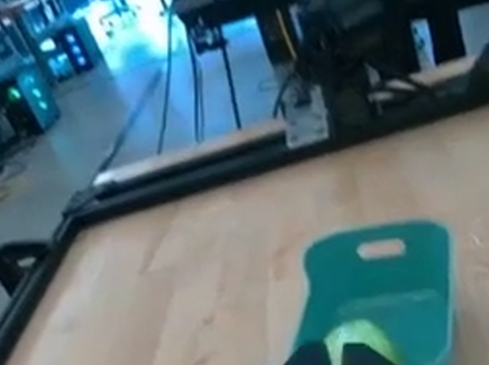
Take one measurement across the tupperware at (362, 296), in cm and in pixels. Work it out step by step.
Real span ~ 10.2 cm
Edges: (306, 289), (451, 307)
Span in the image = sqrt((451 - 306)**2 + (307 - 289)**2) = 146 px
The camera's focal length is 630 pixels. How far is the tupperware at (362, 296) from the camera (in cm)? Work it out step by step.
Distance = focal length * real span / span in the image = 630 * 10.2 / 146 = 44.0 cm
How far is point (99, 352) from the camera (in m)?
0.531
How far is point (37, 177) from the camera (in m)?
3.899
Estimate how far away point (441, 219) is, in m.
0.529
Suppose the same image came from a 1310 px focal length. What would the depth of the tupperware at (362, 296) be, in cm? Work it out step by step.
Distance = focal length * real span / span in the image = 1310 * 10.2 / 146 = 91.5 cm
